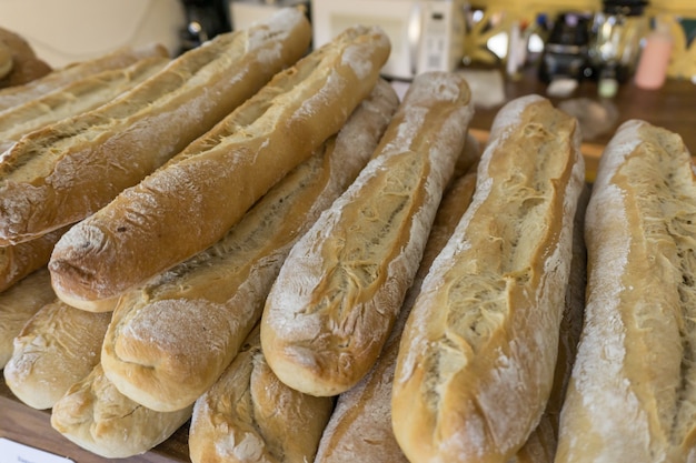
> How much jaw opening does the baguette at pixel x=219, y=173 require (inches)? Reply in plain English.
The real width of the baguette at pixel x=219, y=173 is roughly 3.1in.
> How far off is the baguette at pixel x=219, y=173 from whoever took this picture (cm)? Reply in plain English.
Seen from the camera, the baguette at pixel x=219, y=173 lies at a depth of 72.8cm.
